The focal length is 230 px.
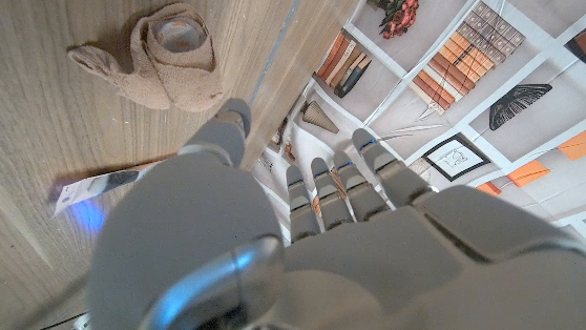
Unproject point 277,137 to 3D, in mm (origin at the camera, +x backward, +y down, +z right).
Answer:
(-889, -97, -55)

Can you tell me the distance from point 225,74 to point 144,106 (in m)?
0.12

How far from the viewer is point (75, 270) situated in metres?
0.47

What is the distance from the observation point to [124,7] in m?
0.19

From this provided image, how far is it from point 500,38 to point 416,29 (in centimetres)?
15.4

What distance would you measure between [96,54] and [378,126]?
602mm

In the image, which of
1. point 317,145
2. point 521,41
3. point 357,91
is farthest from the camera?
point 317,145

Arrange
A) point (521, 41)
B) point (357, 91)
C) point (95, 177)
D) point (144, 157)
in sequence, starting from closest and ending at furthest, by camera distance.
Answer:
1. point (95, 177)
2. point (144, 157)
3. point (521, 41)
4. point (357, 91)

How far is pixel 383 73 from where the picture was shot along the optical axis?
1.881ft

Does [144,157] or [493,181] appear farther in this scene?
[493,181]

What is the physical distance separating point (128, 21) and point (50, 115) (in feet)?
0.33

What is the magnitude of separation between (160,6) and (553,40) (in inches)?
23.90

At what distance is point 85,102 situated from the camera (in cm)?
22.5

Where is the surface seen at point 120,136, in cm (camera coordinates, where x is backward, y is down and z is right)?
(-28.9, -3.1, -20.4)

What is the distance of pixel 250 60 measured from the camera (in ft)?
1.24

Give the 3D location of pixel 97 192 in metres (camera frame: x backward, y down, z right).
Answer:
(-0.310, 0.033, -0.248)

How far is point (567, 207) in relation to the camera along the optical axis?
47.8 cm

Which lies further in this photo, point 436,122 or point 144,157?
point 436,122

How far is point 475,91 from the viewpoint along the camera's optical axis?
1.591 ft

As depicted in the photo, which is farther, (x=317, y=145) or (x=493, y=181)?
(x=317, y=145)

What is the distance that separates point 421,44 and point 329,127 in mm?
318

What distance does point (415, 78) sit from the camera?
538mm

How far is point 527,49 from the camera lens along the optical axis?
0.41 meters
